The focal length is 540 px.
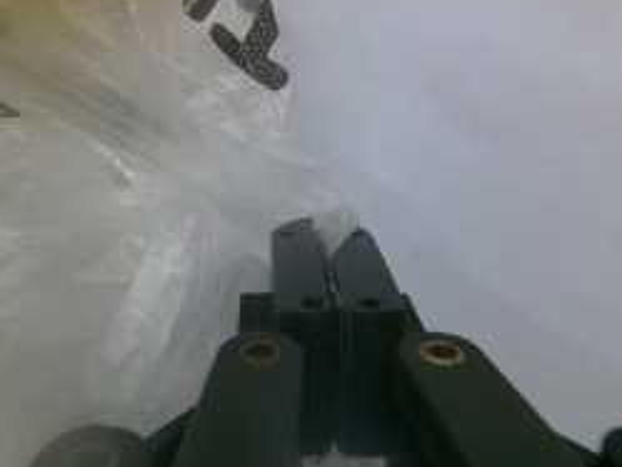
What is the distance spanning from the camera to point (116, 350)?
0.09 metres

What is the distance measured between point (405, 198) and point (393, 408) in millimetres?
65

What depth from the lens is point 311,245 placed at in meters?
0.09

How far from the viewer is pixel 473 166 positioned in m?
0.13

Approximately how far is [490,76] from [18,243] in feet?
0.40

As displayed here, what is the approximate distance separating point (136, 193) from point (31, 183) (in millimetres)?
20

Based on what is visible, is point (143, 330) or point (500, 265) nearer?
point (143, 330)

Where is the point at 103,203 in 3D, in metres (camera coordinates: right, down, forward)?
(-0.040, -0.006, 0.102)

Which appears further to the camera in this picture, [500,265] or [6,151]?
[500,265]

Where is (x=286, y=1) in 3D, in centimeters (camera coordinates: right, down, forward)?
(-0.8, -7.1, 16.4)

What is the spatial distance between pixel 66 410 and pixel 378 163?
0.288ft

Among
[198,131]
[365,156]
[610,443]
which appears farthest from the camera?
[365,156]

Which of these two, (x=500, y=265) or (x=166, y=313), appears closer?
(x=166, y=313)

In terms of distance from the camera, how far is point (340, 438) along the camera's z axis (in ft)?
0.26

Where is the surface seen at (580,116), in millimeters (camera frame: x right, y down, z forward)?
(67, -30, 141)

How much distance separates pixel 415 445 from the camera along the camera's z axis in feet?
0.22

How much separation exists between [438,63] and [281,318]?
10.2 centimetres

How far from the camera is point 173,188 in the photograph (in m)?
0.11

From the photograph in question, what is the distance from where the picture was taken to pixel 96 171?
10.6cm

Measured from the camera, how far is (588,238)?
0.12m

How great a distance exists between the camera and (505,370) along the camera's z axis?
11.0 cm

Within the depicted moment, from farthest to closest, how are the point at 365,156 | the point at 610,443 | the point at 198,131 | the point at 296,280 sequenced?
the point at 365,156, the point at 198,131, the point at 296,280, the point at 610,443

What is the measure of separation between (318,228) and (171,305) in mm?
30
